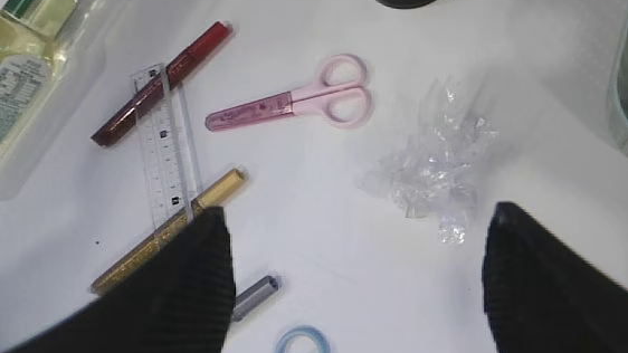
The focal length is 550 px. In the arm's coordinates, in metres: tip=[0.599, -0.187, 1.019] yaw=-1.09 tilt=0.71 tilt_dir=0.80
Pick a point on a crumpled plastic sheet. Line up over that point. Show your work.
Crumpled plastic sheet: pixel (430, 165)
Going straight down, the gripper lands at: (444, 230)
Gap right in the picture ~ -0.007 m
Gap up in the picture ~ 0.040 m
Picture right, in the arm's axes = (cos(yaw), sin(yaw)) = (cos(-1.09), sin(-1.09)) = (0.462, -0.887)
Picture up, in the arm's axes = (-sin(yaw), cos(yaw)) = (0.887, 0.462)
Move = gap right * picture right + gap up * picture up = -0.007 * (0.462, -0.887) + 0.040 * (0.887, 0.462) = (0.032, 0.025) m
New position = tip + move = (0.599, -0.187) + (0.032, 0.025) = (0.631, -0.162) m
Length of the move = sqrt(0.032**2 + 0.025**2) = 0.041 m
Already lined up (within 0.02 m)? 0.041 >= 0.02, so no
